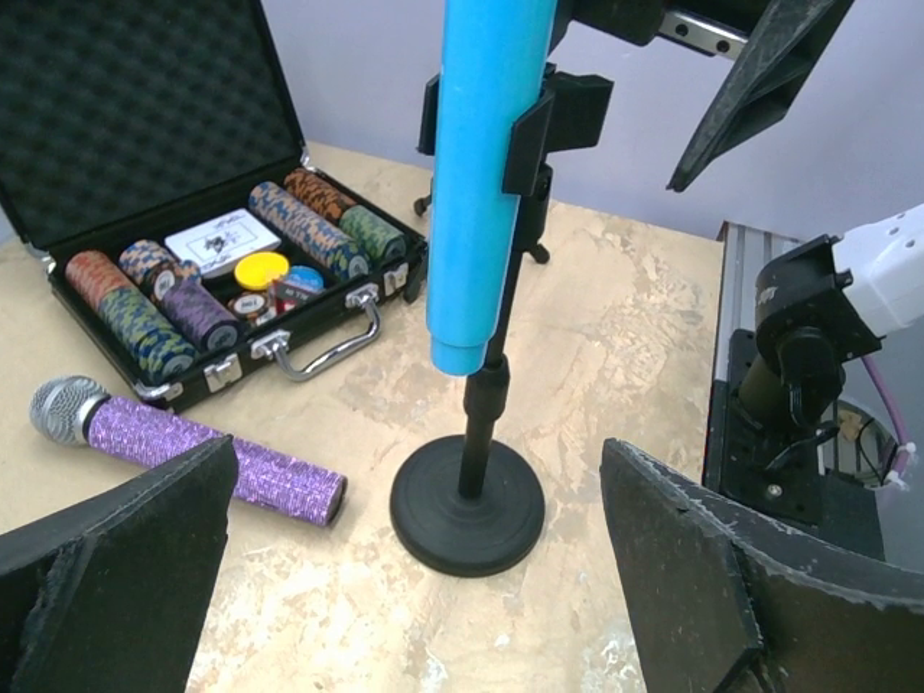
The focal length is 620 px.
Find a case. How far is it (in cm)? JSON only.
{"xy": [116, 100], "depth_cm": 57.3}
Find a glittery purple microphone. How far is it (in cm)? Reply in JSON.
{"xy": [78, 415], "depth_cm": 43.4}
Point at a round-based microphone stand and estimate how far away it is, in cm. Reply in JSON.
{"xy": [465, 491], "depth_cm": 42.6}
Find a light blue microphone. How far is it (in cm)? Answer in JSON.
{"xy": [498, 32], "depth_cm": 18.4}
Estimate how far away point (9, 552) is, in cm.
8.1
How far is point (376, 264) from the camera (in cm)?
60.7
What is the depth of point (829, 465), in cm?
48.0
